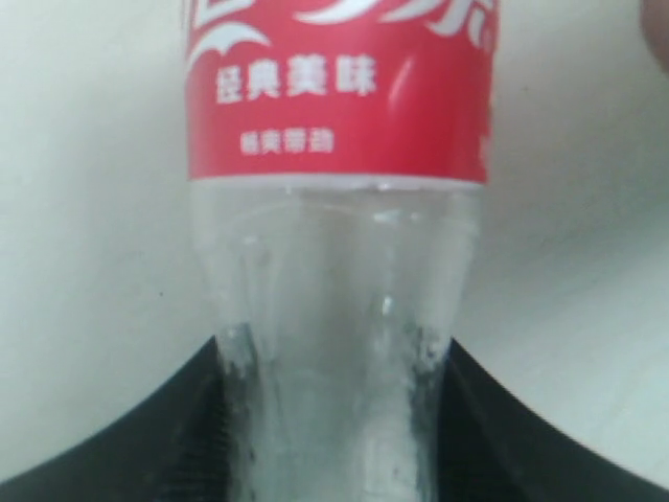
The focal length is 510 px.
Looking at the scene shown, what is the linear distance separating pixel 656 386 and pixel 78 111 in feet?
0.561

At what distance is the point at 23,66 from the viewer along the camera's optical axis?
144 mm

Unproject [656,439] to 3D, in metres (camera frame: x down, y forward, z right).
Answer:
(0.055, 0.136, 0.085)

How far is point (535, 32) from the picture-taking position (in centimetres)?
13.4

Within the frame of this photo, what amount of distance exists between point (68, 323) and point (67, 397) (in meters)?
0.021

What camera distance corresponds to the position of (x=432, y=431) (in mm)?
82

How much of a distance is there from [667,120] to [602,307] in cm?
5.1

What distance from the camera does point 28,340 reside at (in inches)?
5.76

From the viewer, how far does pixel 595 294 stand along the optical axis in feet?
0.444

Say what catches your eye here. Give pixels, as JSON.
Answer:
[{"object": "clear bottle", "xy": [340, 261]}]

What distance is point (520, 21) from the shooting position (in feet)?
0.441

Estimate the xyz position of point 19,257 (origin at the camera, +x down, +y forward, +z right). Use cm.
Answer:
(0.8, 14.6, -8.8)

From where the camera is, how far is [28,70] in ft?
0.471

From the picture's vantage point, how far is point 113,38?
142 millimetres

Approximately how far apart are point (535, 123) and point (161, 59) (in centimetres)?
10.1
